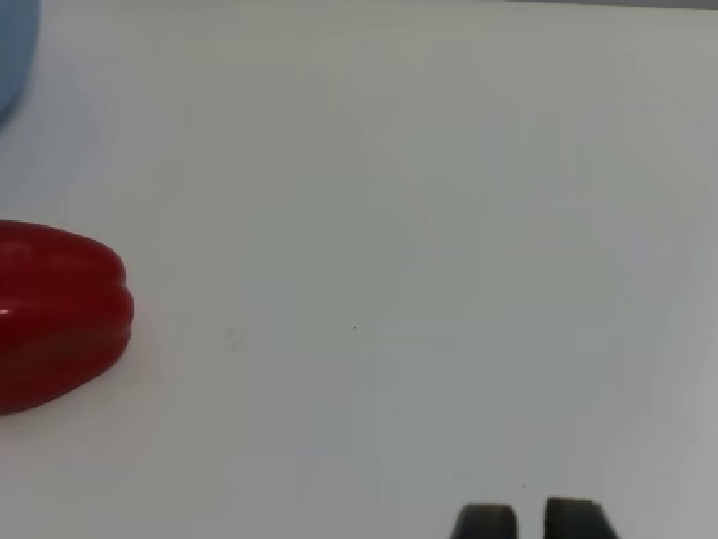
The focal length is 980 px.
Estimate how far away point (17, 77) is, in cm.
51.9
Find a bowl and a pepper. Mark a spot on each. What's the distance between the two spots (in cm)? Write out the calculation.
Bowl: pixel (23, 4), depth ≈ 49.8 cm
Pepper: pixel (56, 298), depth ≈ 39.3 cm
Difference in the image plane ≈ 16.4 cm
Depth difference = 49.8 - 39.3 = 10.5 cm
Total distance = √(difference in the image plane² + depth difference²) = √(16.4² + 10.5²) = 19.5 cm
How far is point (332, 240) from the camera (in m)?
0.495
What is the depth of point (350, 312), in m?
0.464
